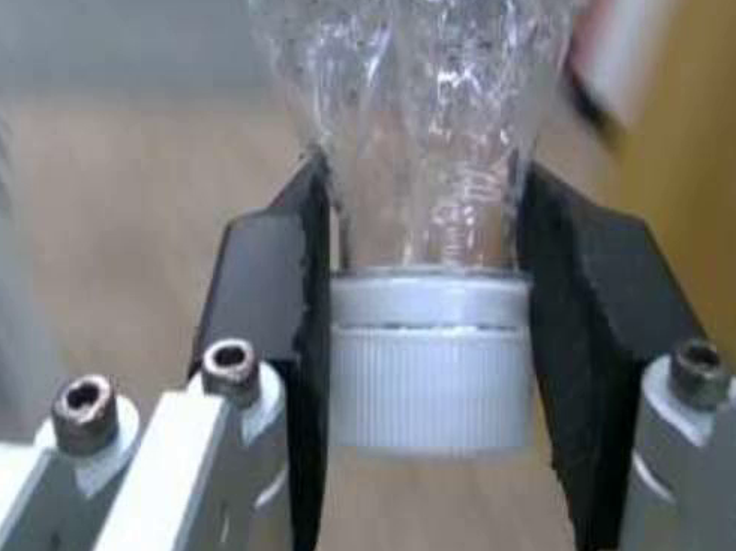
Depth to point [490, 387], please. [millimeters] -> about 119mm
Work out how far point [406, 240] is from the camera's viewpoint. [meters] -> about 0.124m
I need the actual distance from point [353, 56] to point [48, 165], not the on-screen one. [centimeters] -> about 79.4cm
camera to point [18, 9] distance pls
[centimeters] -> about 107.5cm
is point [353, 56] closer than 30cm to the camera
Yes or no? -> yes
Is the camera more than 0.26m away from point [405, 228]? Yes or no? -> no
